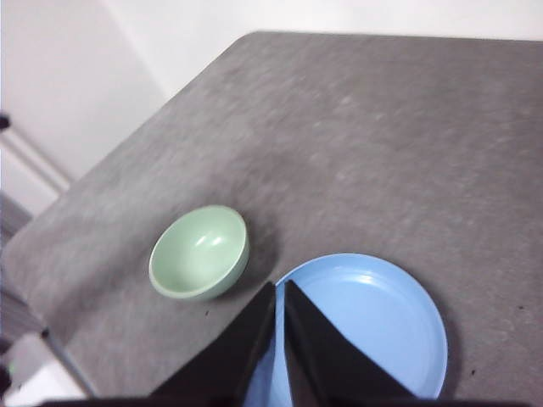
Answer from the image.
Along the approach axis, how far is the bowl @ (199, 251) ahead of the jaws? 37.5 centimeters.
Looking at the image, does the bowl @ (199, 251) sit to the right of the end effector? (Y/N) N.
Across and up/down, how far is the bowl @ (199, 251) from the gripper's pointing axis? 11.1 centimeters left, 18.8 centimeters down.
